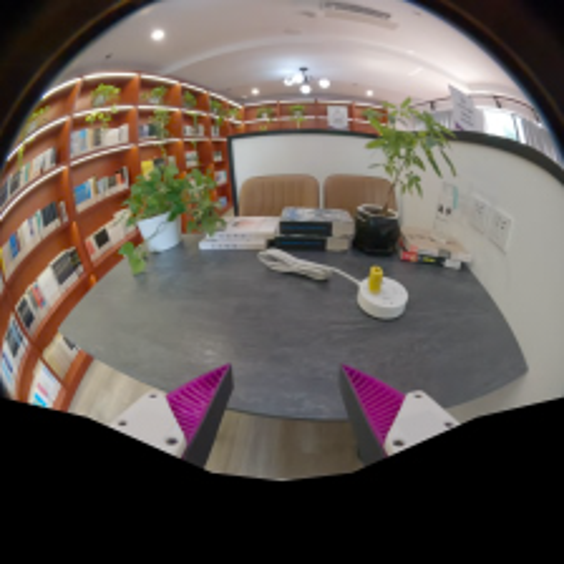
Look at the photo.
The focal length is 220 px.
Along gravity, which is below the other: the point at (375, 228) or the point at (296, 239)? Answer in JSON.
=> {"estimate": "point at (296, 239)"}
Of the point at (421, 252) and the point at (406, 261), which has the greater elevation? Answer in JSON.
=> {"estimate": "point at (421, 252)"}
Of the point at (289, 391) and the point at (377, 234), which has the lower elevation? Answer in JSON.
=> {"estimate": "point at (289, 391)"}
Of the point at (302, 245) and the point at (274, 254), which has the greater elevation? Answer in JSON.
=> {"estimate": "point at (274, 254)"}
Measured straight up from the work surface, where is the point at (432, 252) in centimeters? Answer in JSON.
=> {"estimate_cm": 4.0}
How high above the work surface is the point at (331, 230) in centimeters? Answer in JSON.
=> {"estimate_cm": 6.2}
